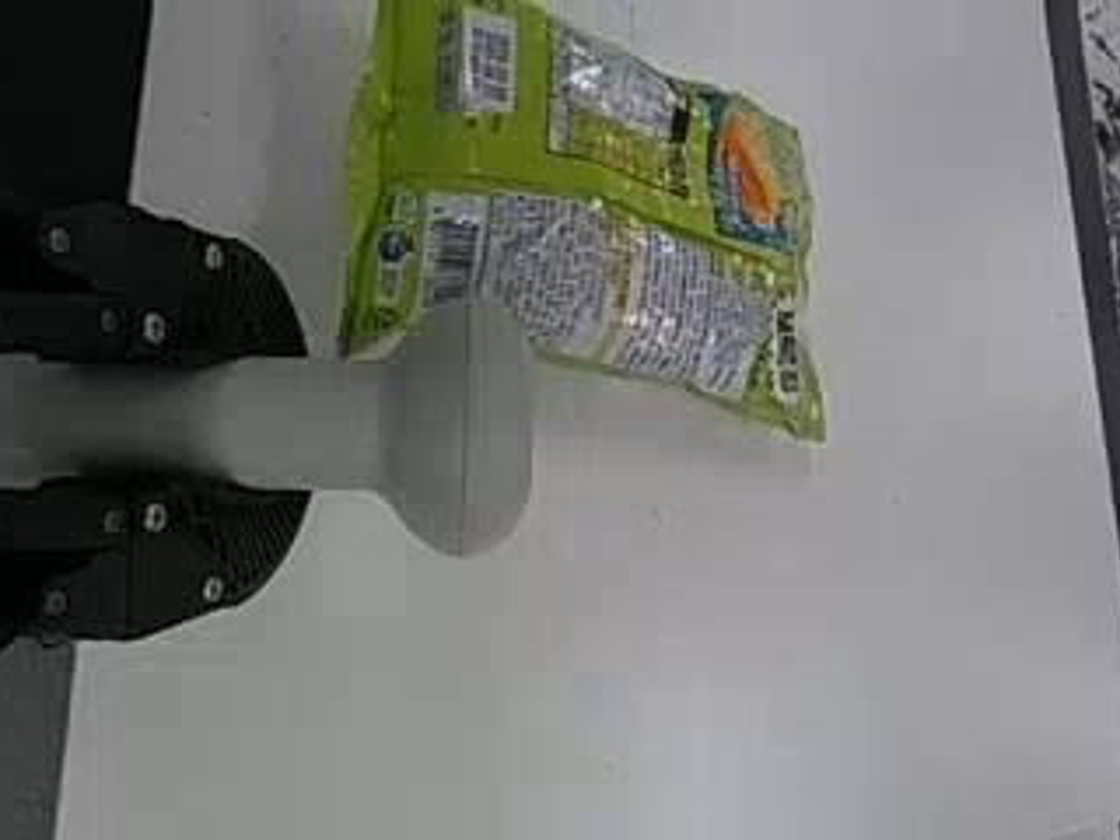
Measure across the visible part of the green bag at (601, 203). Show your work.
Physical span ≈ 12.4 cm
Opposite edges: (573, 361), (629, 54)
Span in the image = √((629 - 573)² + (361 - 54)²) = 312 px
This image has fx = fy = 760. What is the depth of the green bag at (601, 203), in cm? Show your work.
Distance = focal length × physical span / span in the image = 760 × 12.4 / 312 = 30.2 cm
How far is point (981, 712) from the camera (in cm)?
41.8
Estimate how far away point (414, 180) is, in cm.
26.7
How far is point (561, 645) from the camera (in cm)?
30.6
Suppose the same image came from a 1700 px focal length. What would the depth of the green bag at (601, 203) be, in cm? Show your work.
Distance = focal length × physical span / span in the image = 1700 × 12.4 / 312 = 67.6 cm
